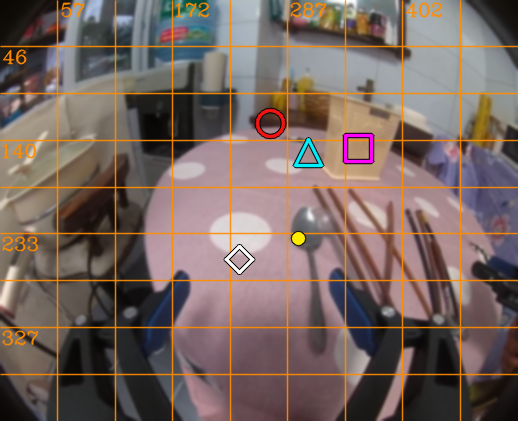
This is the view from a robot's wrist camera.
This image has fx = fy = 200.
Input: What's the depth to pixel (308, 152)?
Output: 0.445 m
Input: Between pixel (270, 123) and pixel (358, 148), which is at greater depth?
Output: pixel (270, 123)
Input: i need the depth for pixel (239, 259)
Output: 0.195 m
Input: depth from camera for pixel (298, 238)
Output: 0.214 m
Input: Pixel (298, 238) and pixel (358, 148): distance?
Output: 0.222 m
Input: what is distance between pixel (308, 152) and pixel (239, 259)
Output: 0.345 m
